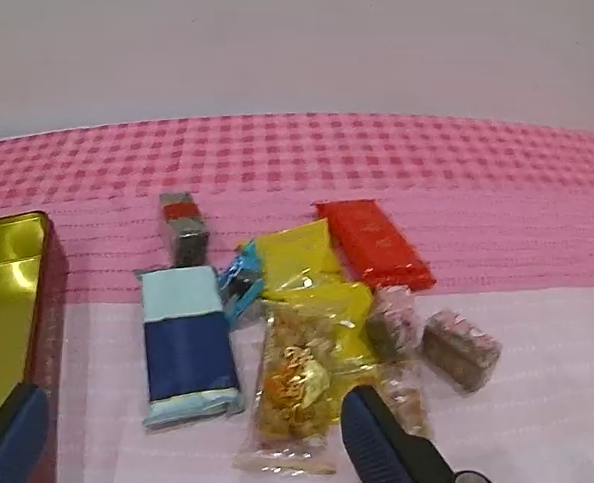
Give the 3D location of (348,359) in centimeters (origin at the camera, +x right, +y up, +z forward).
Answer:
(3.2, -7.0, 27.3)

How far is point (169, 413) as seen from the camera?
241mm

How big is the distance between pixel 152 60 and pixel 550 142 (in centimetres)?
51.0

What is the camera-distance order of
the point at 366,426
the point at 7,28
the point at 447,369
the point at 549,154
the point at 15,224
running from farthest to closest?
the point at 549,154 → the point at 7,28 → the point at 15,224 → the point at 447,369 → the point at 366,426

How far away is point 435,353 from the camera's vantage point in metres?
0.282

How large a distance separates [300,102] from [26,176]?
1.095 ft

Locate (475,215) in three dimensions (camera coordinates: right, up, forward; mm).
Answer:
(169, 24, 411)

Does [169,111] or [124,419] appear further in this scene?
[169,111]

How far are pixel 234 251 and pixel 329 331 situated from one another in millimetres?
129

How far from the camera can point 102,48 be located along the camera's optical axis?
477 mm

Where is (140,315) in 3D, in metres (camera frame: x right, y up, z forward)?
(-0.110, -0.053, 0.312)

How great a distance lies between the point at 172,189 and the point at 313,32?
244 millimetres

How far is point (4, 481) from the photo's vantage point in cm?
6.8

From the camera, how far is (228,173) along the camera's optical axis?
44.9 cm

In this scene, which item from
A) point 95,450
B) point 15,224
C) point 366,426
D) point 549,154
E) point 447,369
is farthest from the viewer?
point 549,154

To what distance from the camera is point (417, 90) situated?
0.541 meters

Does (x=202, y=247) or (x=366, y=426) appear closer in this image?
(x=366, y=426)

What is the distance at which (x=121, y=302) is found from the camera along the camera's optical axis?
0.319 m

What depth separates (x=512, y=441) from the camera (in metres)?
0.246

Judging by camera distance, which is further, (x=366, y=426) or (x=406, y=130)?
(x=406, y=130)

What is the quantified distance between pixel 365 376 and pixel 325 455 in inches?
2.09

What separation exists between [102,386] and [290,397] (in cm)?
12.2

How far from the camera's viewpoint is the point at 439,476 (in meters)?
0.078
